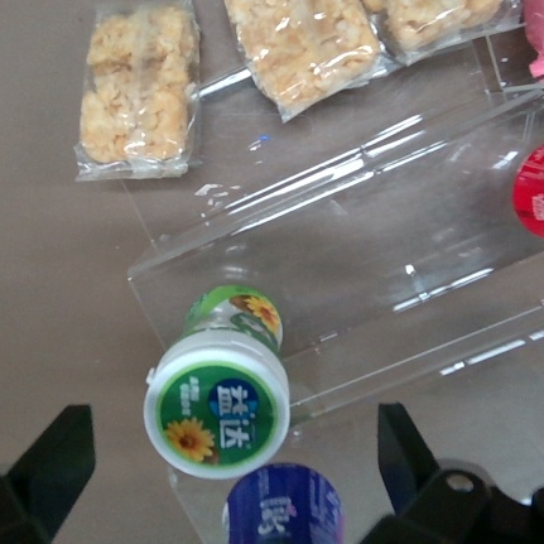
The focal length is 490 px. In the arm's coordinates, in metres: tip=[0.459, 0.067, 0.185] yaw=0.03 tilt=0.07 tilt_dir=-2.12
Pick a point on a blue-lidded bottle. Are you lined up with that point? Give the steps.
Blue-lidded bottle: pixel (284, 508)
Going straight down, the gripper lands at: (246, 376)
Error right in the image ≈ 0.013 m
Error up in the image ≈ -0.052 m
Image right, in the arm's axes = (cos(yaw), sin(yaw)) = (cos(0.03), sin(0.03)) = (1.000, 0.030)
Image up, in the arm's axes = (-sin(yaw), cos(yaw)) = (-0.030, 1.000)
Move = error right × image right + error up × image up = 0.013 × (1.000, 0.030) + (-0.052) × (-0.030, 1.000) = (0.015, -0.052) m
Goal = tip + move = (0.459, 0.067) + (0.015, -0.052) = (0.474, 0.015) m
Distance to move = √(0.015² + (-0.052)²) = 0.054 m
Lined up (within 0.02 m)? 0.054 ≥ 0.02, so no
